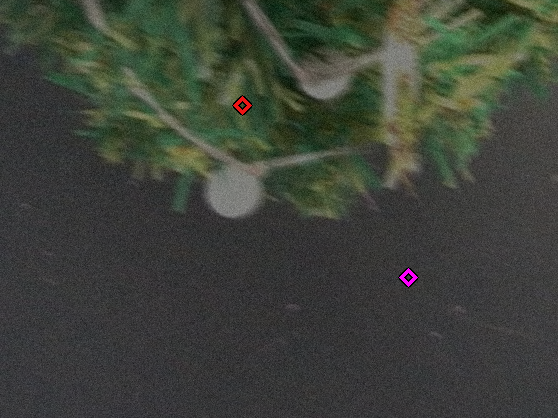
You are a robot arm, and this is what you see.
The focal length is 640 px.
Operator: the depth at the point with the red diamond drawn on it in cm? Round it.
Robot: Approximately 17 cm.
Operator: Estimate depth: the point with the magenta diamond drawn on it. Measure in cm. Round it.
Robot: About 44 cm from the camera.
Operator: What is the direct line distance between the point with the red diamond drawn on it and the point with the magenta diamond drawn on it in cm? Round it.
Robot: approx 29 cm
